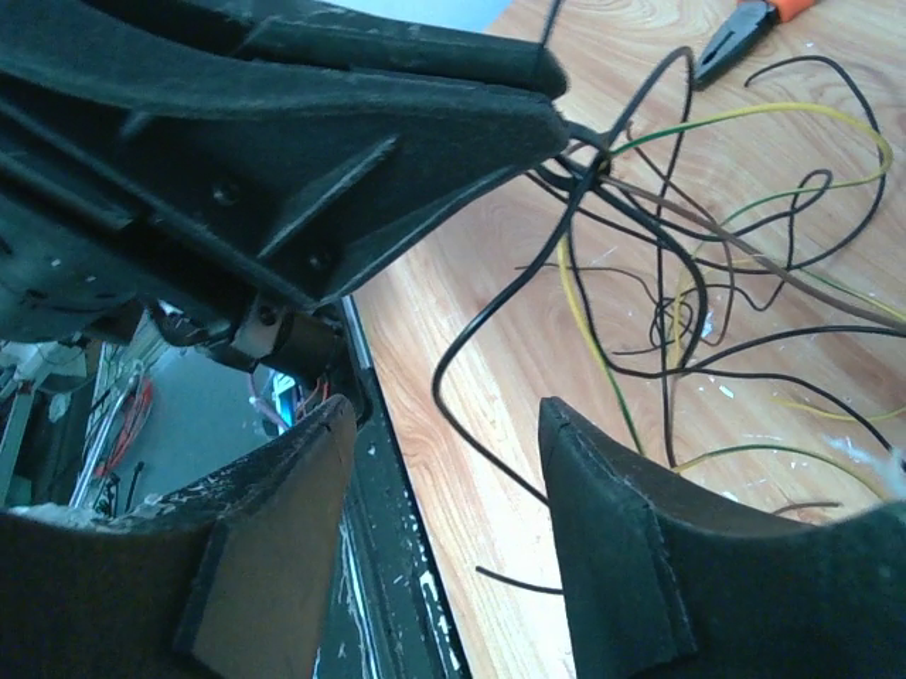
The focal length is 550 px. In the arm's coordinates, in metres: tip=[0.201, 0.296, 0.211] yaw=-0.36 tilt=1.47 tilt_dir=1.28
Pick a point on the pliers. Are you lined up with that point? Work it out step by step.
Pliers: pixel (715, 60)
Spot straight below the gripper: (670, 543)
Gap right in the picture: about 0.108 m
Gap up in the picture: about 0.304 m
Picture right, in the arm's axes = (cos(yaw), sin(yaw)) = (cos(-0.36), sin(-0.36)) = (0.936, -0.352)
Picture up, in the arm's axes = (-sin(yaw), cos(yaw)) = (0.352, 0.936)
Move = gap right * picture right + gap up * picture up = 0.108 * (0.936, -0.352) + 0.304 * (0.352, 0.936) = (0.208, 0.247) m
New position = tip + move = (0.201, 0.296) + (0.208, 0.247) = (0.409, 0.543) m
Distance to move = sqrt(0.208^2 + 0.247^2) = 0.323 m
Lined up (within 0.02 m)? 0.323 >= 0.02, so no
